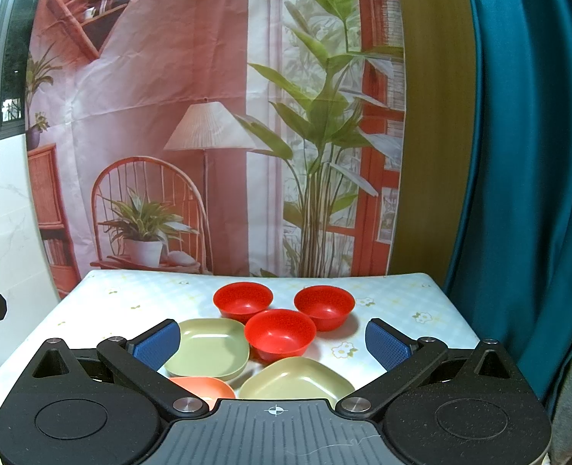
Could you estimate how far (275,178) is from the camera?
2.334ft

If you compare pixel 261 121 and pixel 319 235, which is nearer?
pixel 261 121

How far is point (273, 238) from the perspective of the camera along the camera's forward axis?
770 mm

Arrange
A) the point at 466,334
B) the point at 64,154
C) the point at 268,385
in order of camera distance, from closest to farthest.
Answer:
the point at 268,385 < the point at 466,334 < the point at 64,154

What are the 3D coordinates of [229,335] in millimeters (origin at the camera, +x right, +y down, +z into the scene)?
(-103, 186, 490)

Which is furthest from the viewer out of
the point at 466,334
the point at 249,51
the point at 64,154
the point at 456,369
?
the point at 64,154

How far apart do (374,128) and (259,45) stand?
34.6cm

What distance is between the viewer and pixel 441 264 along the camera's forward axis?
815mm

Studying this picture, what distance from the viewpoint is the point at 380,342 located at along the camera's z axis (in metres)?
0.110

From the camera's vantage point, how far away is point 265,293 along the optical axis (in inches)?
22.15

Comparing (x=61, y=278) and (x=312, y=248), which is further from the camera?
(x=61, y=278)

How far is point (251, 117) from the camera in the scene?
65.6 centimetres

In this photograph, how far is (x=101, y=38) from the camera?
1.848 ft

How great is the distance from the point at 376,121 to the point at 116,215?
2.558ft

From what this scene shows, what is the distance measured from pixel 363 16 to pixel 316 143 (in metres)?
0.371

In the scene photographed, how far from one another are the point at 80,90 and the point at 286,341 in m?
0.904

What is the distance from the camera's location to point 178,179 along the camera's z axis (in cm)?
72.2

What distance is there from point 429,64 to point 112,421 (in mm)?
832

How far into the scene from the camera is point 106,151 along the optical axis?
0.697m

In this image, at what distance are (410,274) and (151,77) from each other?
0.889 meters

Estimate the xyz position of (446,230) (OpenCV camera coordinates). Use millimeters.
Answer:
(491, -16, 774)

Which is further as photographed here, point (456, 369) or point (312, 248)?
point (312, 248)

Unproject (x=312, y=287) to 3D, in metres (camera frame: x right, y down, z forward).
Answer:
(0.054, 0.113, 0.577)
